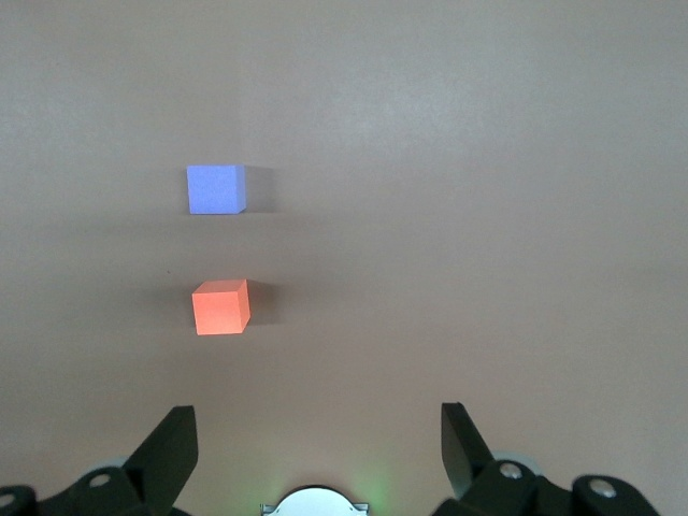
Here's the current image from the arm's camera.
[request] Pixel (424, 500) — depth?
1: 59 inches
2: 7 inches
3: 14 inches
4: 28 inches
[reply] 4
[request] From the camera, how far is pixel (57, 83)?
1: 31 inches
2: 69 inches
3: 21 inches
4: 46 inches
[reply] 3
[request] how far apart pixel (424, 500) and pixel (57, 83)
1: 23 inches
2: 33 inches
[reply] 2
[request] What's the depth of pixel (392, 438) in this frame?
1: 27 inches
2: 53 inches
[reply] 1
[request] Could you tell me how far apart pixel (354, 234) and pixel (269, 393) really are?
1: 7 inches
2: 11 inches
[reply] 2
